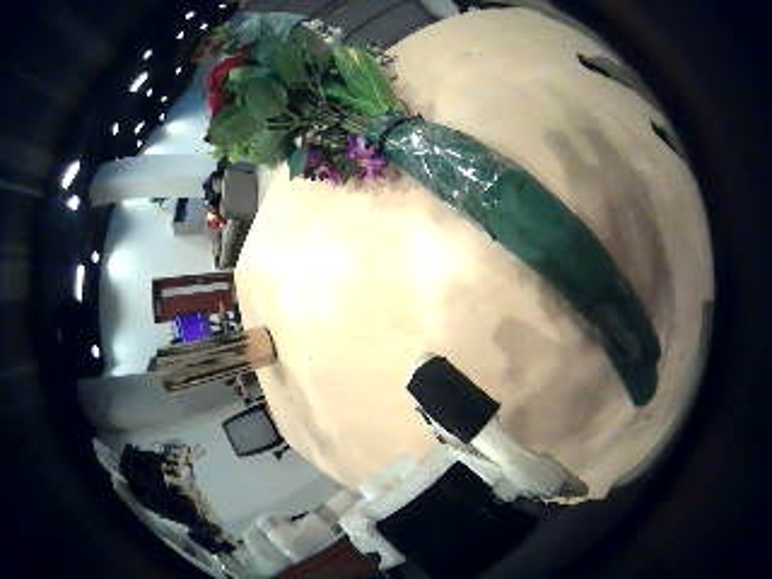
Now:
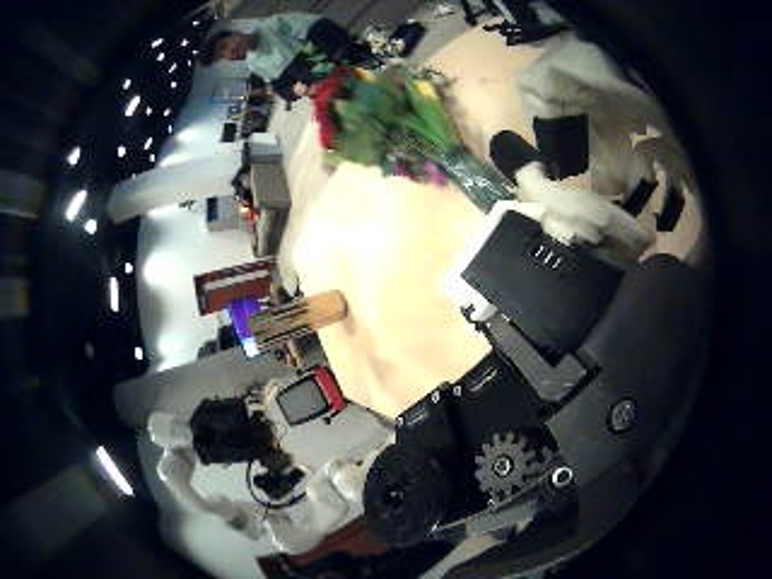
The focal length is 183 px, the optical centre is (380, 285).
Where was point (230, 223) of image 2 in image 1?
[195, 227]
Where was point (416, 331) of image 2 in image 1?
[346, 408]
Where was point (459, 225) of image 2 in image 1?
[410, 268]
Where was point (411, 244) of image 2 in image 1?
[338, 289]
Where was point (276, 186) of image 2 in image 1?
[245, 196]
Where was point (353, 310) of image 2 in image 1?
[282, 357]
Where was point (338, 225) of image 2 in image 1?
[268, 248]
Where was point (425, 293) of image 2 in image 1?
[356, 364]
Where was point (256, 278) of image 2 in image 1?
[215, 291]
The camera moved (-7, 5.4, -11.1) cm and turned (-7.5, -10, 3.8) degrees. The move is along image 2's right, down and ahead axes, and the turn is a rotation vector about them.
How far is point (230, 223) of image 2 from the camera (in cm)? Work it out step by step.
Match in image 1: (195, 227)
Lens distortion: too large to triangulate
Estimated depth ≈ 302.2 cm
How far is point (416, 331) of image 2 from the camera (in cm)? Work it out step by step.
Match in image 1: (346, 408)
Lens distortion: too large to triangulate
Estimated depth ≈ 37.5 cm
